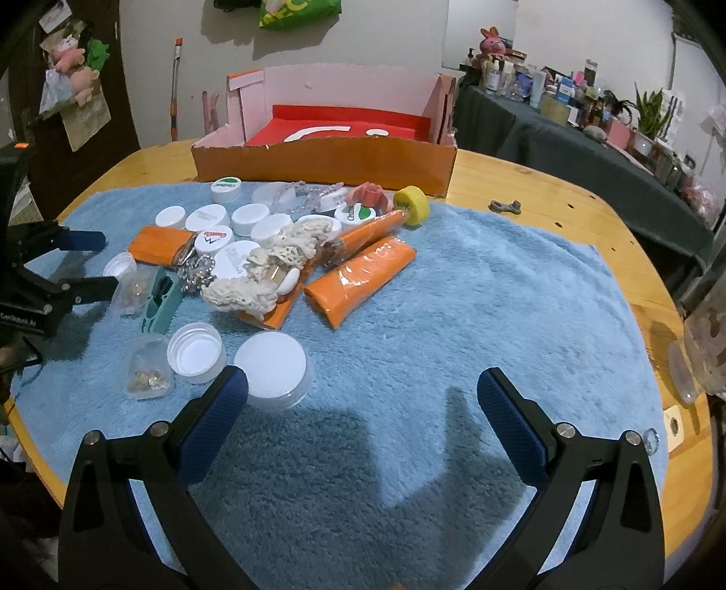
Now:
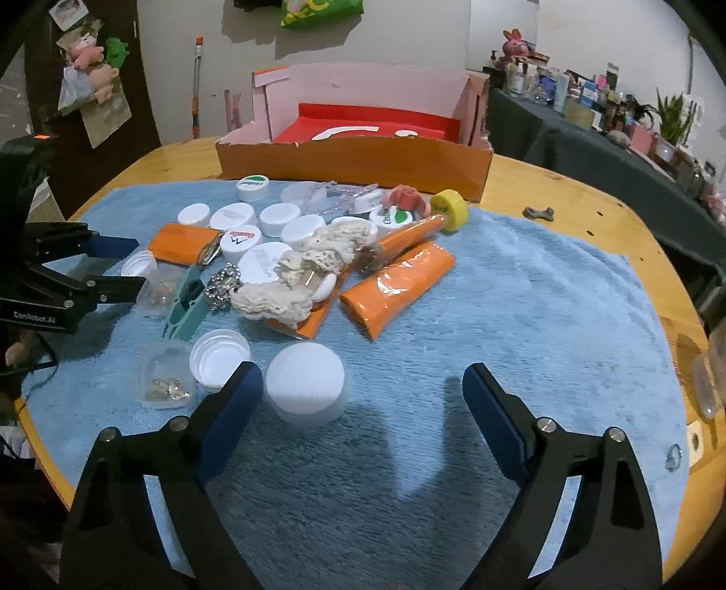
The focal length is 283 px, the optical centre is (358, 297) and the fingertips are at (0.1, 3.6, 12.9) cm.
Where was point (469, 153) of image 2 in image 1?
[433, 150]
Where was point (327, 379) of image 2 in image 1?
[290, 366]
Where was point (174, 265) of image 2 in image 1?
[152, 266]
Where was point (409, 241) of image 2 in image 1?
[369, 236]
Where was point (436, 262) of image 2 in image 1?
[397, 255]
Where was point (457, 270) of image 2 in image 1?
[418, 262]
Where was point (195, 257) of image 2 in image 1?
[170, 258]
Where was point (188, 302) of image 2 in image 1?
[160, 297]
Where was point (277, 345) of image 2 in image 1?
[247, 335]
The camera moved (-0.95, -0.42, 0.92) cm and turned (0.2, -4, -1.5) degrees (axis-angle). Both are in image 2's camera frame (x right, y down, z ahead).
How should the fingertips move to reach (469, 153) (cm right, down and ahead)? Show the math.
Match in image 1: (433, 150)
Lens distortion: too large to triangulate
Depth ≈ 19.2 cm
Right of the camera ≈ 8.8 cm
Down from the camera ≈ -11.5 cm
Offset = (right, down, depth) - fingertips = (8.8, -11.5, 19.2) - (0.1, 3.6, 12.9) = (8.7, -15.1, 6.3) cm
Between the fingers? no
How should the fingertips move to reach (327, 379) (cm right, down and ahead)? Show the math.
Match in image 1: (290, 366)
Lens distortion: too large to triangulate
Depth ≈ 10.8 cm
Right of the camera = (x - centre x) * depth / focal length = (327 - 358) * 10.8 / 283 = -1.2 cm
Down from the camera = (y - centre y) * depth / focal length = (379 - 297) * 10.8 / 283 = 3.1 cm
Offset = (right, down, depth) - fingertips = (-1.2, 3.1, 10.8) - (0.1, 3.6, 12.9) = (-1.3, -0.5, -2.1) cm
Between the fingers? yes
